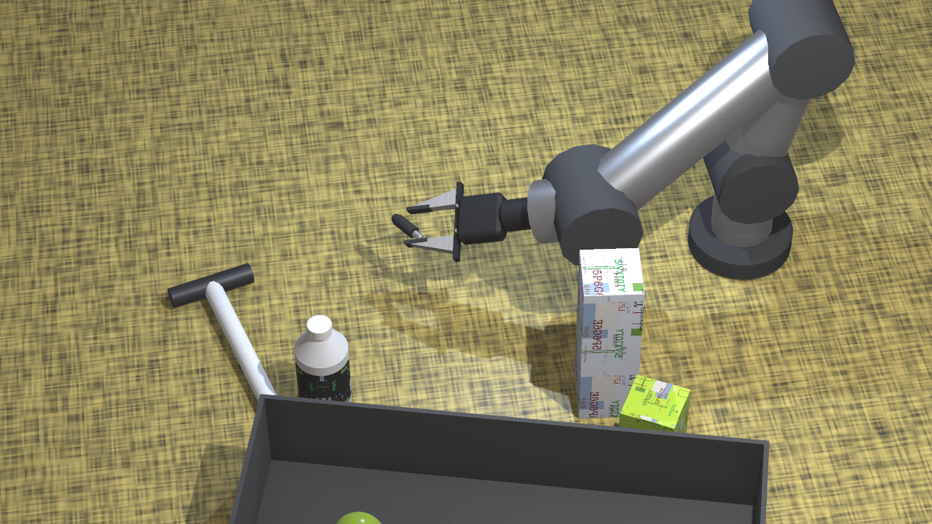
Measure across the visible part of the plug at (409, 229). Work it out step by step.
Real size ~ 4.9 cm
Edges: (392, 215), (421, 238)
Size in the image = sqrt((421 - 392)**2 + (238 - 215)**2) = 37 px
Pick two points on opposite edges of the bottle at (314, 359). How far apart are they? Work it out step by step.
Real size ~ 6.4 cm
Edges: (295, 361), (348, 357)
Size in the image = sqrt((348 - 295)**2 + (361 - 357)**2) = 53 px
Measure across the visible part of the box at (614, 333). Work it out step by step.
Real size ~ 7.7 cm
Edges: (576, 332), (640, 334)
Size in the image = sqrt((640 - 576)**2 + (334 - 332)**2) = 64 px
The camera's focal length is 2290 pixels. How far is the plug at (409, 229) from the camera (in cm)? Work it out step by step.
Depth = focal length * real size / size in the image = 2290 * 4.9 / 37 = 303.3 cm
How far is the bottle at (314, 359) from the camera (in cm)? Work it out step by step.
Depth = focal length * real size / size in the image = 2290 * 6.4 / 53 = 276.5 cm
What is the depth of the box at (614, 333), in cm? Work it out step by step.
Depth = focal length * real size / size in the image = 2290 * 7.7 / 64 = 275.5 cm
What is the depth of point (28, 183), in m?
3.122
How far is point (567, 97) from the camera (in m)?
3.231
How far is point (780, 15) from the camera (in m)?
2.742
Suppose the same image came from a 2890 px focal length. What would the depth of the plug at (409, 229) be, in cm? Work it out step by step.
Depth = focal length * real size / size in the image = 2890 * 4.9 / 37 = 382.7 cm
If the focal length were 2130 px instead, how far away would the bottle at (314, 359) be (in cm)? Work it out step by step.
Depth = focal length * real size / size in the image = 2130 * 6.4 / 53 = 257.2 cm
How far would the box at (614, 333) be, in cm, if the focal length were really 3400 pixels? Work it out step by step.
Depth = focal length * real size / size in the image = 3400 * 7.7 / 64 = 409.1 cm
